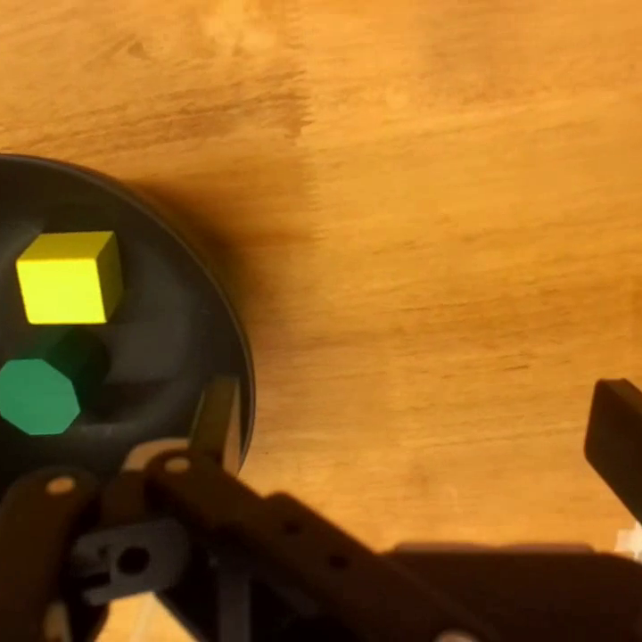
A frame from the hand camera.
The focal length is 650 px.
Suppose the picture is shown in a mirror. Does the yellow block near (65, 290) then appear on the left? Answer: no
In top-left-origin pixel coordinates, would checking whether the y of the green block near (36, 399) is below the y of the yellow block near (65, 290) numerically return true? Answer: no
